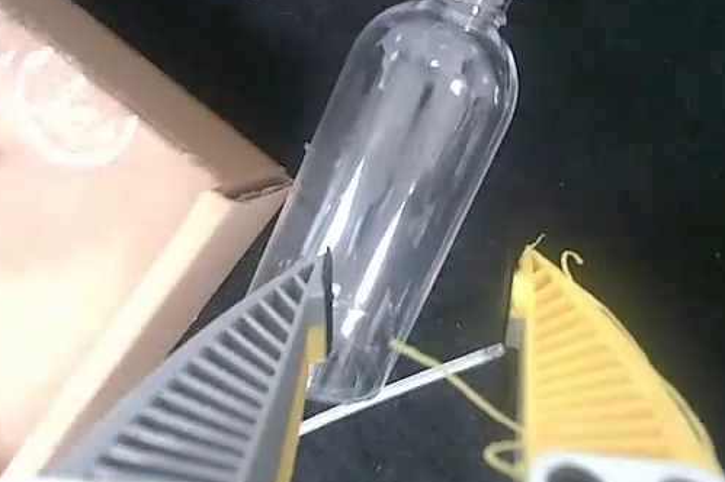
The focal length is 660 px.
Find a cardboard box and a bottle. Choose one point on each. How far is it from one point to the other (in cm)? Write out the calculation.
Cardboard box: at (111, 201), depth ~ 20.7 cm
Bottle: at (414, 121), depth ~ 15.8 cm
Difference in the image plane ~ 9.6 cm
Depth difference = 20.7 - 15.8 = 4.9 cm
Total distance = sqrt(difference in the image plane**2 + depth difference**2) = sqrt(9.6**2 + 4.9**2) = 10.8 cm
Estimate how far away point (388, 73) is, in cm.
15.9
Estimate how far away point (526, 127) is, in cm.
18.7
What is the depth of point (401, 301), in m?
0.164
